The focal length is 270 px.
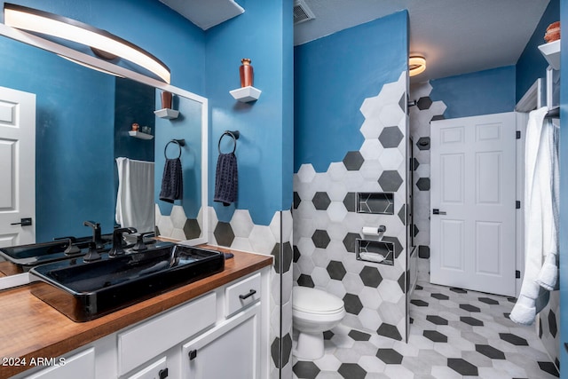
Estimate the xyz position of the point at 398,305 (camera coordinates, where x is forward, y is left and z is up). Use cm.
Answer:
(203, -88, -89)

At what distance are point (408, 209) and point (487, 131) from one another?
1762 millimetres

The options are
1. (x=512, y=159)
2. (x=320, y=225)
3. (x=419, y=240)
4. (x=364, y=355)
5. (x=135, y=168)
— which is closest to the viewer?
(x=135, y=168)

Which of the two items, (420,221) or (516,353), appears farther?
(420,221)

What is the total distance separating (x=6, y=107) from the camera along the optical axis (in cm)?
103

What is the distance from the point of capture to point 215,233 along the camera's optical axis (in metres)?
1.79

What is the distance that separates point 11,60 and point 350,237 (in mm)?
2199

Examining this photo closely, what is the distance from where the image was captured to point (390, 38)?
2057 mm

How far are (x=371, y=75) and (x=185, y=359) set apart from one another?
221cm

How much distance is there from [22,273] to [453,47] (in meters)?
3.57

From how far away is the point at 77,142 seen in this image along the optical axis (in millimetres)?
1217

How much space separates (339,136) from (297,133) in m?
0.41

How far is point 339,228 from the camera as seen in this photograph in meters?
2.28

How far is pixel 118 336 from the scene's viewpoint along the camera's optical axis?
2.60ft

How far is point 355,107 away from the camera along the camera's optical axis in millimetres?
2209

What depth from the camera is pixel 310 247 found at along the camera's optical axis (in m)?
2.43

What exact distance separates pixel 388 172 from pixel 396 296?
3.11ft

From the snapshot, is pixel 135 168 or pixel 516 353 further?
pixel 516 353

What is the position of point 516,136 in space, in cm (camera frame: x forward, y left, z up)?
(286, -251, 57)

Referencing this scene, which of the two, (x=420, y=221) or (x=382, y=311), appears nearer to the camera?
(x=382, y=311)

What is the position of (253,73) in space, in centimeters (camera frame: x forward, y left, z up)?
(162, 19, 71)

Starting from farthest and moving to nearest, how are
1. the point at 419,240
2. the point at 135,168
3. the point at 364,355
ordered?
the point at 419,240, the point at 364,355, the point at 135,168

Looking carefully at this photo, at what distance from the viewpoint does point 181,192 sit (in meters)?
1.71
